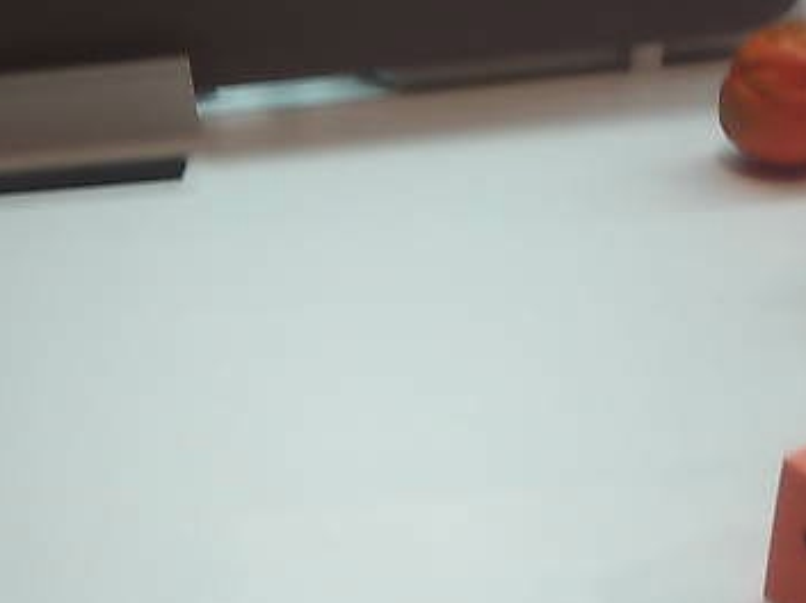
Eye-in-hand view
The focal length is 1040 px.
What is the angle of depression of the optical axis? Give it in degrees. Approximately 27 deg
